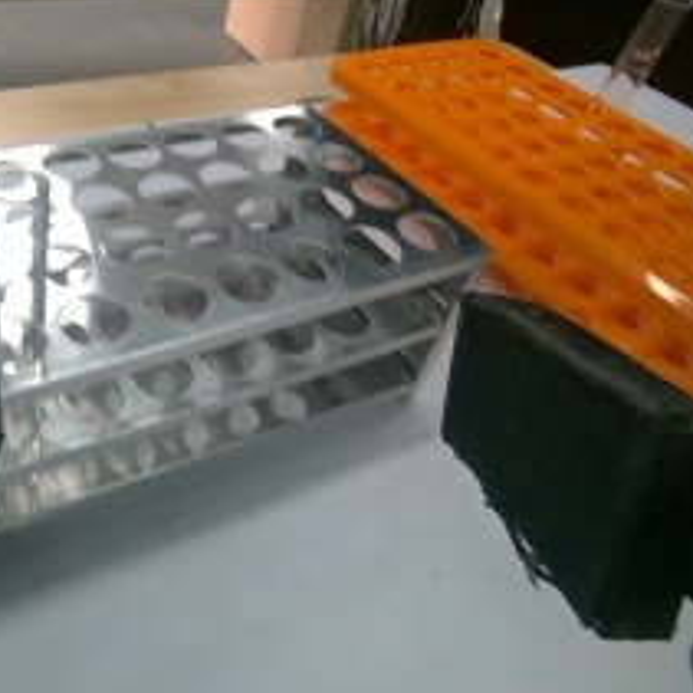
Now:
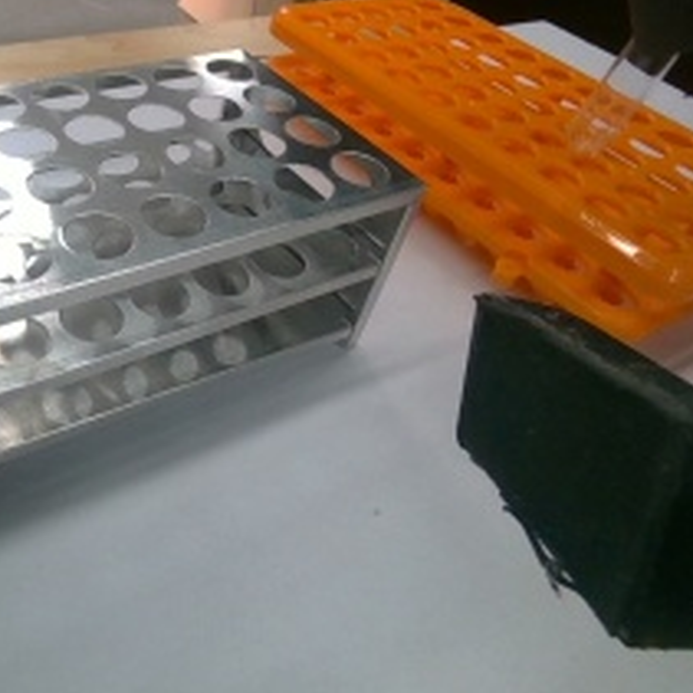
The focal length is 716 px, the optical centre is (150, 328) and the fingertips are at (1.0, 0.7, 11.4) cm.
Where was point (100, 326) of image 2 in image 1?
[168, 384]
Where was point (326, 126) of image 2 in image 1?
[392, 186]
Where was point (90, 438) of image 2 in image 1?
[150, 490]
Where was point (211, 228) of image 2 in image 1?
[283, 292]
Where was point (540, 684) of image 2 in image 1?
out of view
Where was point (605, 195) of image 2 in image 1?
[673, 255]
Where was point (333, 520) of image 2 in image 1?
[391, 580]
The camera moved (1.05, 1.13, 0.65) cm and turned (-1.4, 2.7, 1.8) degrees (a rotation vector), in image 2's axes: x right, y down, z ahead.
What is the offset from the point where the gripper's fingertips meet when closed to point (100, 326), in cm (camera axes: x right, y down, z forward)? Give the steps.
In image 1: (168, 384)
Lens distortion: small
With the camera's turn undone = (168, 384) rotated by (1.4, -2.7, -1.8) degrees = (136, 366)
Shift in y = 366 − 326 = 40 px
Pixels from centre = 366 − 328 = 38 px
Depth = (focal length × move down − pixels from centre × move ahead) ÷ shift = (716 × 1.13 − 38 × 0.65) ÷ 40 = (809.08 − 24.7) ÷ 40 = 784.38 ÷ 40 = 19.6 cm
Right of the camera = (x − centre x) × depth ÷ focal length = (100 − 150) × 19.6 ÷ 716 = -1.4 cm
Down from the camera = (y − centre y) × depth ÷ focal length = (326 − 328) × 19.6 ÷ 716 = -0.1 cm
Offset = (right, down, depth) − fingertips = (-1.4, -0.1, 19.6) − (1.0, 0.7, 11.4) = (-2.4, -0.8, 8.2) cm
Would closing now pinch that exact spot? no
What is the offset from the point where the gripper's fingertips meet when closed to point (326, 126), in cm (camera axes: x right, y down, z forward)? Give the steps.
In image 1: (392, 186)
Lens distortion: small
With the camera's turn undone = (392, 186) rotated by (1.4, -2.7, -1.8) degrees = (351, 163)
Shift in y = 163 − 126 = 37 px
Pixels from centre = 163 − 328 = -165 px
Depth = (focal length × move down − pixels from centre × move ahead) ÷ shift = (716 × 1.13 − (-165) × 0.65) ÷ 37 = (809.08 − (-107.25)) ÷ 37 = 916.33 ÷ 37 = 24.8 cm
Right of the camera = (x − centre x) × depth ÷ focal length = (326 − 150) × 24.8 ÷ 716 = 6.1 cm
Down from the camera = (y − centre y) × depth ÷ focal length = (126 − 328) × 24.8 ÷ 716 = -7.0 cm
Offset = (right, down, depth) − fingertips = (6.1, -7.0, 24.8) − (1.0, 0.7, 11.4) = (5.1, -7.7, 13.4) cm
Would closing now pinch that exact spot? no
